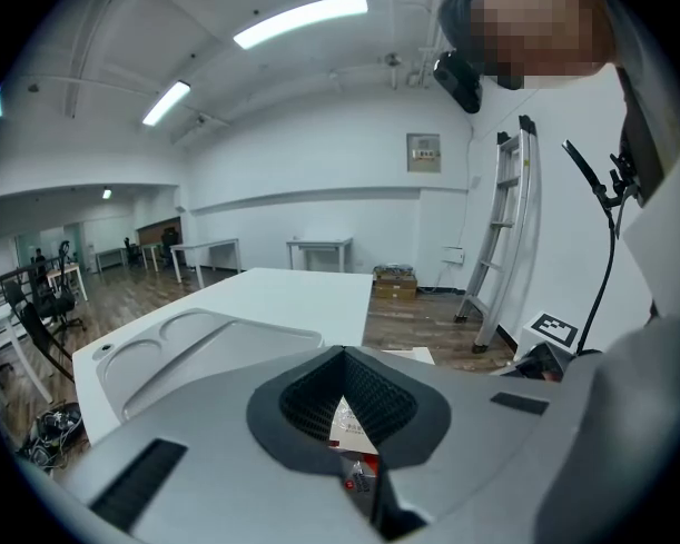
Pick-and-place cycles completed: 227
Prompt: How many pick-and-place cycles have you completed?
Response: I have completed 227 pick-and-place cycles.

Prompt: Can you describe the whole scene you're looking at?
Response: I'm in a large white-walled room with a wood-look floor and bright strip lights on the ceiling. A white table with a pale grey moulded tray on it stands in front of me, with more tables and some dark chairs further back and to the left. A ladder leans against the wall on the right, and my grey gripper fills the bottom of the view.

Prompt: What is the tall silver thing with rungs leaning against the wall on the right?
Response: It is a metal ladder.

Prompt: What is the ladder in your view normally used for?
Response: A ladder is normally used for climbing up to reach high places.

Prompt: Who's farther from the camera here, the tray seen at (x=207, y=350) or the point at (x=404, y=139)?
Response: point at (x=404, y=139)

